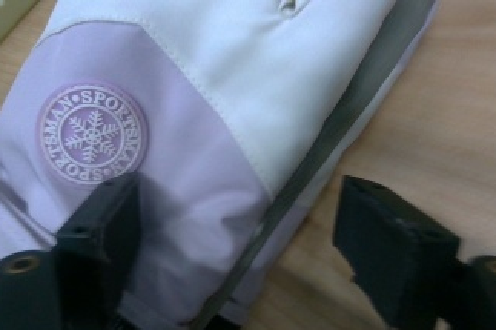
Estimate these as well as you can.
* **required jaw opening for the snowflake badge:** 0.030 m
